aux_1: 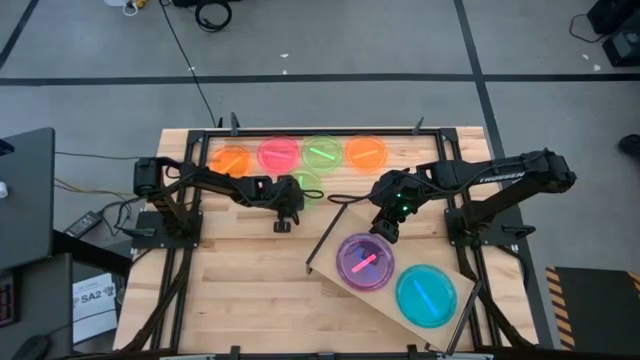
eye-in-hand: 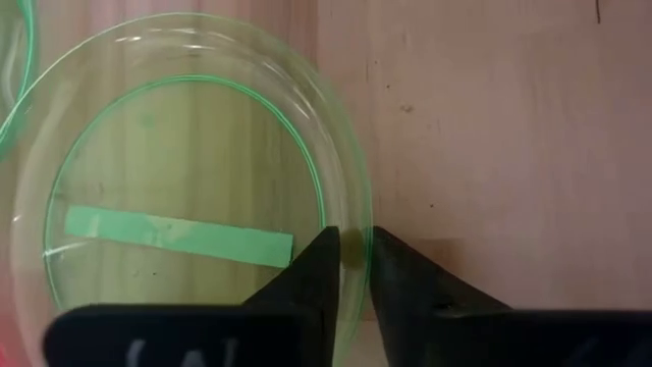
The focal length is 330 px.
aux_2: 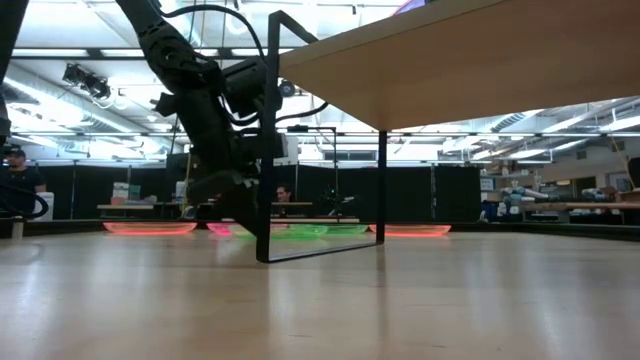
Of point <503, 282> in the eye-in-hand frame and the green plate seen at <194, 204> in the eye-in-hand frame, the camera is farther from the green plate seen at <194, 204> in the eye-in-hand frame.
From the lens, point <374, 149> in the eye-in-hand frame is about 113 mm away.
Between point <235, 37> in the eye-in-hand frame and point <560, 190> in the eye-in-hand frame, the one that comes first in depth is point <560, 190> in the eye-in-hand frame.
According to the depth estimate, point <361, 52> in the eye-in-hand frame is 119 mm from the camera.
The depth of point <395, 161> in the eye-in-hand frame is 111 mm.
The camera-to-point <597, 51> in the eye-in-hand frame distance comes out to 103 mm.
